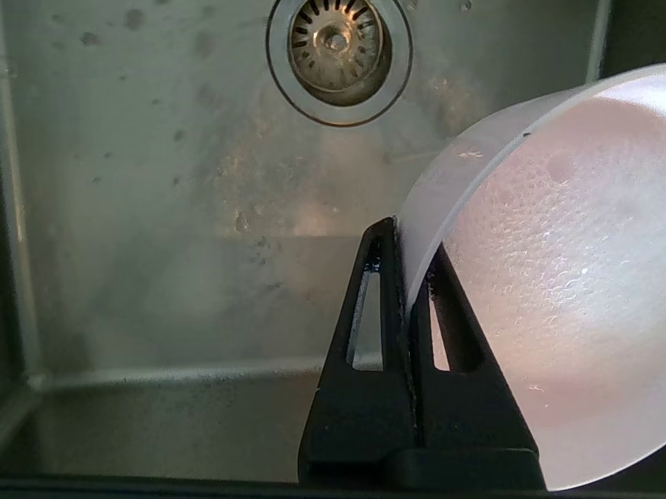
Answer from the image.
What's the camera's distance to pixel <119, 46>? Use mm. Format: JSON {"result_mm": 313}
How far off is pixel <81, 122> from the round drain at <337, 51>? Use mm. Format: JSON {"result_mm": 193}
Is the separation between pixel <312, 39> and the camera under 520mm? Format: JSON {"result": true}
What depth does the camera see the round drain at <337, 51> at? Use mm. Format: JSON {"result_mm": 347}
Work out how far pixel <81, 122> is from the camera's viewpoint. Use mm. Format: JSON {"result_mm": 319}
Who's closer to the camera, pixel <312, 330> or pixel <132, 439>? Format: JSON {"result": "pixel <132, 439>"}
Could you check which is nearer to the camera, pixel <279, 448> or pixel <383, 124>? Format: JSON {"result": "pixel <279, 448>"}
